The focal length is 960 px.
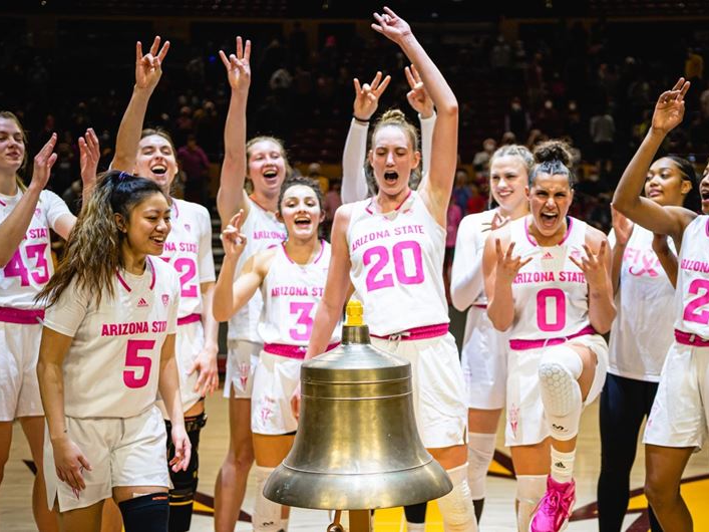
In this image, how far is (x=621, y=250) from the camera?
4.74 m

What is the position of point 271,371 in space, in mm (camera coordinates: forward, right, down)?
(4499, -387, 494)

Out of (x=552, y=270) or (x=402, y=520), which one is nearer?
(x=552, y=270)

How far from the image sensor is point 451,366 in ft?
13.1

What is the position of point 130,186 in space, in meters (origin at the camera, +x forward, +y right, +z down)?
(3.56, -0.82, -0.29)

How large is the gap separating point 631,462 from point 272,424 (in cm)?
169

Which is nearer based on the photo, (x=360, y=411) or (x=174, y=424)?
(x=360, y=411)

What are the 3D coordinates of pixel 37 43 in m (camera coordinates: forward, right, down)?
(19.79, -6.42, -4.51)

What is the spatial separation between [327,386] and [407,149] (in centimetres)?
231

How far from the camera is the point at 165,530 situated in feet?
11.2

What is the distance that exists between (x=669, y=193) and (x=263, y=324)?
81.3 inches

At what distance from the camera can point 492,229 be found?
470 centimetres

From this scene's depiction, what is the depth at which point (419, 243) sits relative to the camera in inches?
159

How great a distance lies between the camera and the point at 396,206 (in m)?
4.11

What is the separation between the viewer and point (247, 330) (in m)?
4.89

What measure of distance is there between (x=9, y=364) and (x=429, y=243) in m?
1.85

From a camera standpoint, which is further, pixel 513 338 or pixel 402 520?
pixel 402 520

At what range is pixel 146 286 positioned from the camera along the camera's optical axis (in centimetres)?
356

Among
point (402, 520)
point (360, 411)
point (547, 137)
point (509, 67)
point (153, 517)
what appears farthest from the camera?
point (509, 67)

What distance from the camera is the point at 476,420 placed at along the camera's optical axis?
4739 millimetres

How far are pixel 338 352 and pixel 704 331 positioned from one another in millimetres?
2436

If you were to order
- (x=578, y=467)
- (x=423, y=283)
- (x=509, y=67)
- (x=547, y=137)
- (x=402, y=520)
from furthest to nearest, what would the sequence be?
(x=509, y=67), (x=547, y=137), (x=578, y=467), (x=402, y=520), (x=423, y=283)

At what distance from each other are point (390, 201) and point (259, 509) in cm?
151
